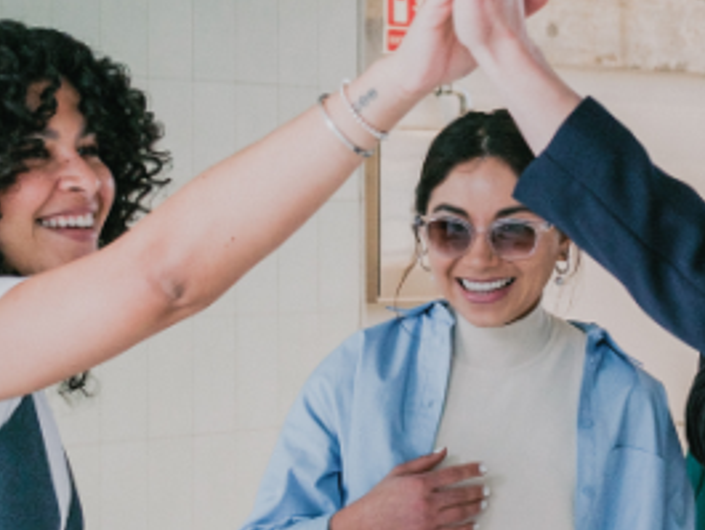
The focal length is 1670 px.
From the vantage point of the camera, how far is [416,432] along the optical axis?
2.50 meters

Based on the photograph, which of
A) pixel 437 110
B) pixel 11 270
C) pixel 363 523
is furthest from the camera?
pixel 437 110

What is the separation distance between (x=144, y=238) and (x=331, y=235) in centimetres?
285

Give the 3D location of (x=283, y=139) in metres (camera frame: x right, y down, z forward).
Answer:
(-0.06, -0.11, 1.47)

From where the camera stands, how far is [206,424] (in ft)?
13.6

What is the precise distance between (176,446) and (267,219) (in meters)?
2.69

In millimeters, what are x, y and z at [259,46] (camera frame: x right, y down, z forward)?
(-220, -530, 4182)

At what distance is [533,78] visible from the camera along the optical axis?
1.51 m

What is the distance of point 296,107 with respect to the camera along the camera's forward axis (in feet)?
13.8

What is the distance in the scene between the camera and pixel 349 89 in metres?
1.47

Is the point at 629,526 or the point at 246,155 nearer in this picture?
the point at 246,155

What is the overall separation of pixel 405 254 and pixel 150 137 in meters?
3.86

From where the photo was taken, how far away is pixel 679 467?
2.53 metres

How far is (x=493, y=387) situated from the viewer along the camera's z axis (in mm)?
2524

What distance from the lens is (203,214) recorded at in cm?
146

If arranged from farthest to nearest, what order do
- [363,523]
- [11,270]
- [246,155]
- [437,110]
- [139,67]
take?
1. [437,110]
2. [139,67]
3. [363,523]
4. [11,270]
5. [246,155]

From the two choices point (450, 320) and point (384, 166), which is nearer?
point (450, 320)

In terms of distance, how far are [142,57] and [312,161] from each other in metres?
2.62

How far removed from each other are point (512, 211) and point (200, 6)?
177 cm

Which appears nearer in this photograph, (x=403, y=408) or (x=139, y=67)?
(x=403, y=408)

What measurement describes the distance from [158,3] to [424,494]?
2.04 meters

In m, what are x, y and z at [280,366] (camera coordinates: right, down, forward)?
(-0.17, 0.25, 4.25)

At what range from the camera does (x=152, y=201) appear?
4.02 metres
